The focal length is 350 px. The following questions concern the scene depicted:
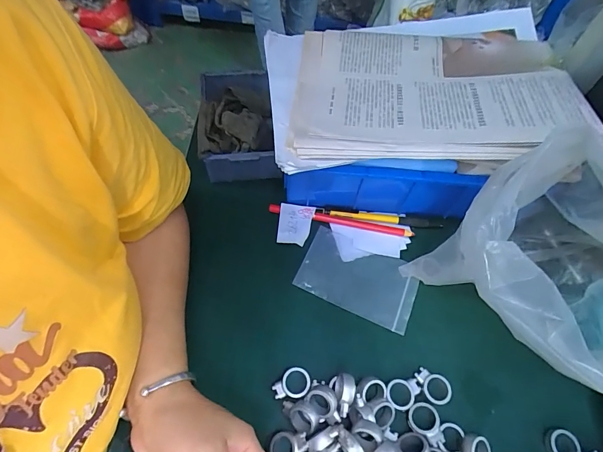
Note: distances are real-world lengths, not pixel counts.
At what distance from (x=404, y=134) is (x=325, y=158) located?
8.0cm

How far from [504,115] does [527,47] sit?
142 millimetres

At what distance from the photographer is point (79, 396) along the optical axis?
0.22 metres

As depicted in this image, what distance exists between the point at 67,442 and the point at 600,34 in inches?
21.37

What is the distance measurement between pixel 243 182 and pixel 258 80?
152mm

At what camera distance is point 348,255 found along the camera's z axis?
1.299 ft

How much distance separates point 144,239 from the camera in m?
0.31

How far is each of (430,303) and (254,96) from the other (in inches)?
14.36

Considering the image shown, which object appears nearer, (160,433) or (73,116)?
(73,116)

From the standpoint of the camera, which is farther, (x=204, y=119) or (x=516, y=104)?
(x=204, y=119)

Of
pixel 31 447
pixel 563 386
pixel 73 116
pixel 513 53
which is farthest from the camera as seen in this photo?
pixel 513 53

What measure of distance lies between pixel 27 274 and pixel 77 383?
0.08 meters

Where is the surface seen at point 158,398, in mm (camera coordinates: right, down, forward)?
(-100, 121, 246)

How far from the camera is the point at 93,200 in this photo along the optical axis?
8.18 inches

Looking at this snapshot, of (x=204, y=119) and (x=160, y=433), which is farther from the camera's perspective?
(x=204, y=119)

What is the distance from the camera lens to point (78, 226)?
0.661 ft

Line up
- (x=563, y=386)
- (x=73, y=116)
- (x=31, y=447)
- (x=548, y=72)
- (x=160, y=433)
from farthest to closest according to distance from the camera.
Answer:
1. (x=548, y=72)
2. (x=563, y=386)
3. (x=160, y=433)
4. (x=31, y=447)
5. (x=73, y=116)

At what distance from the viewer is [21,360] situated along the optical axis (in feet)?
0.61

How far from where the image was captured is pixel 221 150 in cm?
40.0

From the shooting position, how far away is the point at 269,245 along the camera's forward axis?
398 millimetres

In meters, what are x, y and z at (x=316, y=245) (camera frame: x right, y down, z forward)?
(0.017, 0.022, 0.397)

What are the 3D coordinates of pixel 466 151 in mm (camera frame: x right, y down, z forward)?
(150, -68, 320)

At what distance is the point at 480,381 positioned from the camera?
1.066 feet
